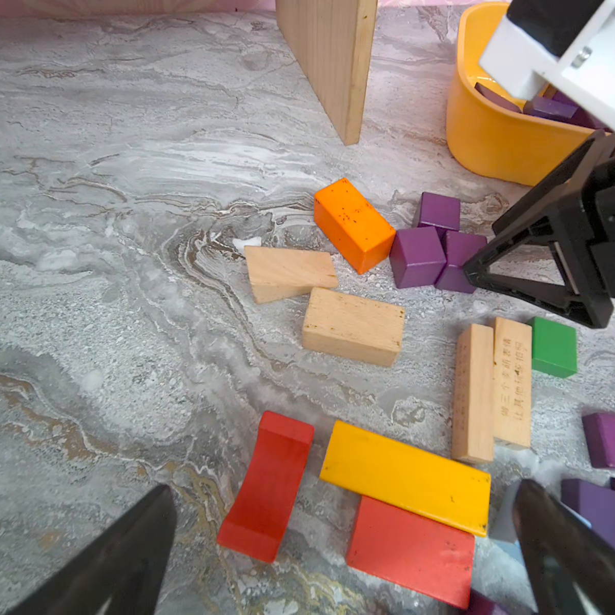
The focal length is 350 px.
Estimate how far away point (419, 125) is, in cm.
33.8
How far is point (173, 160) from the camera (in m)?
0.29
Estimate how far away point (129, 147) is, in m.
0.29
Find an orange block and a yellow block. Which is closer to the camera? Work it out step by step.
Orange block: at (351, 223), depth ≈ 24.1 cm
Yellow block: at (375, 466), depth ≈ 18.6 cm
Compare the depths: 18.6 < 24.1
Closer: yellow block
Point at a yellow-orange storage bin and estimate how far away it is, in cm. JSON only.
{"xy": [509, 146], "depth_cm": 27.2}
